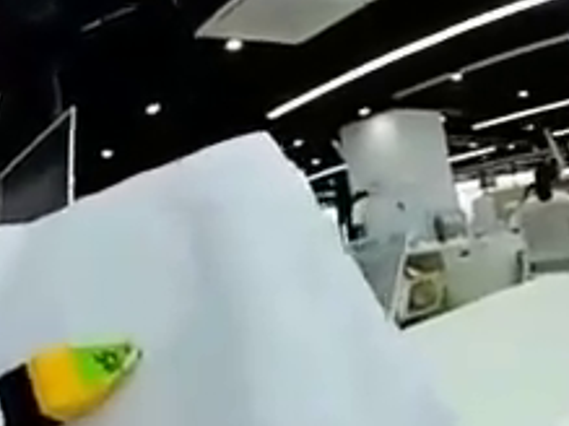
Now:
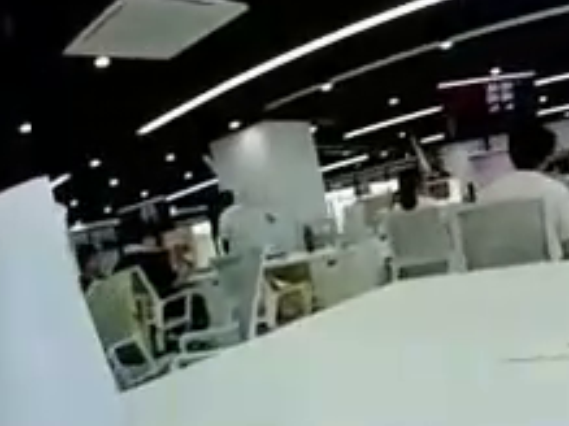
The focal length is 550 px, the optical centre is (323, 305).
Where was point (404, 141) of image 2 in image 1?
[532, 134]
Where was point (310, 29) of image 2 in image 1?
[441, 18]
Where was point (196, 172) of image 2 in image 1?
[323, 158]
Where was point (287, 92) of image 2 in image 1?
[417, 80]
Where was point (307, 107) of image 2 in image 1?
[436, 97]
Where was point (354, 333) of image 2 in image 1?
[524, 322]
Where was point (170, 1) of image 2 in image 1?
out of view
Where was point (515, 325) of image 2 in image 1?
out of view
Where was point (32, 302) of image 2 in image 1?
[276, 258]
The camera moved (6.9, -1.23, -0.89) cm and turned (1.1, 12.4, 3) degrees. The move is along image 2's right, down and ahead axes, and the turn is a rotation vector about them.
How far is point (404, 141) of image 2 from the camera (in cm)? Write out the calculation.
Match in image 1: (532, 134)
Lens distortion: too large to triangulate
Depth ≈ 511.1 cm
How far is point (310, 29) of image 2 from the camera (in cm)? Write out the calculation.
Match in image 1: (441, 18)
Lens distortion: too large to triangulate
Depth ≈ 438.1 cm
